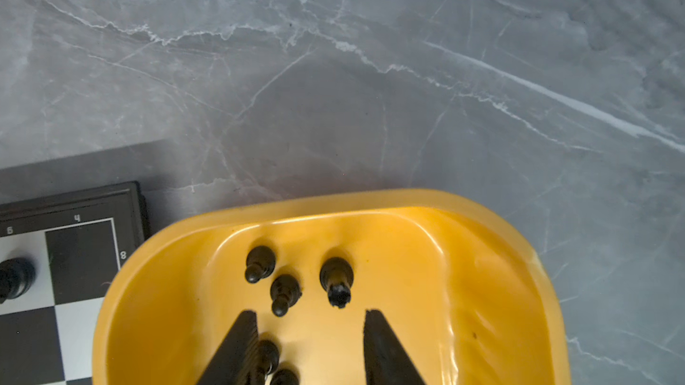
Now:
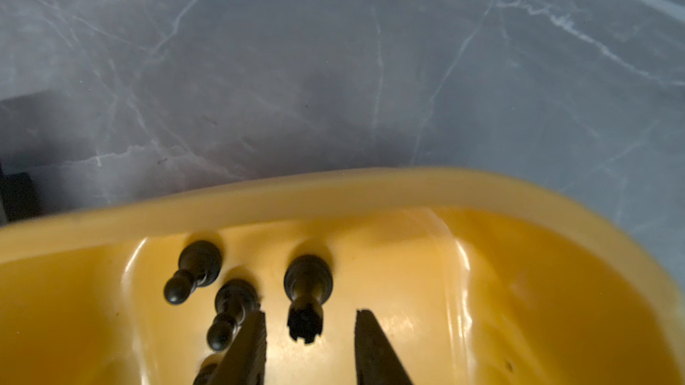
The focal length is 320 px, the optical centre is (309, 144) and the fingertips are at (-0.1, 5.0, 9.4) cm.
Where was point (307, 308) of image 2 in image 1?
[340, 283]
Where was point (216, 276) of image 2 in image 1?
[271, 271]
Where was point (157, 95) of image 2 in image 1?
[237, 145]
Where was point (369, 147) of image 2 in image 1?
[378, 183]
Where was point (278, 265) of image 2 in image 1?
[314, 265]
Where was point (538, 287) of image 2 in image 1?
[487, 275]
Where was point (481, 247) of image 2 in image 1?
[454, 251]
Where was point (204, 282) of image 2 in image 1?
[265, 274]
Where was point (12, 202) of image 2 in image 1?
[143, 213]
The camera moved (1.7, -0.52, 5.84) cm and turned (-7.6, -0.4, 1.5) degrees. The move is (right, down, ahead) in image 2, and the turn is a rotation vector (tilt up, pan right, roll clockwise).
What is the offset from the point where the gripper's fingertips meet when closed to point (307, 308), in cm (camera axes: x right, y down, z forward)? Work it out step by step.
Same point in image 1: (340, 283)
Lens distortion: small
Without the rotation = (340, 283) rotated by (7.6, 0.4, -1.5) degrees = (344, 234)
Disparity in y = 234 - 308 = -74 px
Pixels from centre = 234 - 144 = 90 px
Depth = (focal length × move down - pixels from centre × move ahead) / disparity = (320 × (-0.52) - 90 × 5.84) / (-74) = (-166.4 - 525.6) / (-74) = -692 / (-74) = 9.4 cm
Right of the camera ≈ 0.0 cm
Down from the camera ≈ 4.5 cm
From the fingertips = (right, down, depth) - fingertips = (0.0, 4.5, 9.4) - (-0.1, 5.0, 9.4) = (0.1, -0.5, 0.0) cm
Between the fingers? yes
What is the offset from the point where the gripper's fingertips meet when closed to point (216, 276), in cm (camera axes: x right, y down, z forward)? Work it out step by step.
Same point in image 1: (271, 271)
Lens distortion: small
Without the rotation = (271, 271) rotated by (7.6, 0.4, -1.5) degrees = (277, 225)
Disparity in x = 277 - 216 = 61 px
Pixels from centre = 277 - 309 = -32 px
Depth = (focal length × move right - pixels from centre × move ahead) / disparity = (320 × 1.7 - (-32) × 5.84) / 61 = (544 - (-186.88)) / 61 = 730.88 / 61 = 12.0 cm
Right of the camera ≈ -3.5 cm
Down from the camera ≈ 4.6 cm
From the fingertips = (right, down, depth) - fingertips = (-3.5, 4.6, 12.0) - (-0.1, 5.0, 9.4) = (-3.4, -0.4, 2.6) cm
Between the fingers? no
